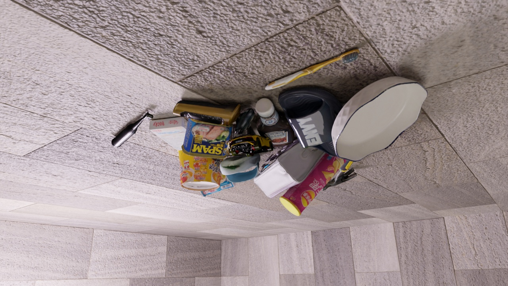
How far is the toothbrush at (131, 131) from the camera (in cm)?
86.4
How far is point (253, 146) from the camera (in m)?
0.81
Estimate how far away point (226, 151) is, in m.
0.90
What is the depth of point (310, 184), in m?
0.97
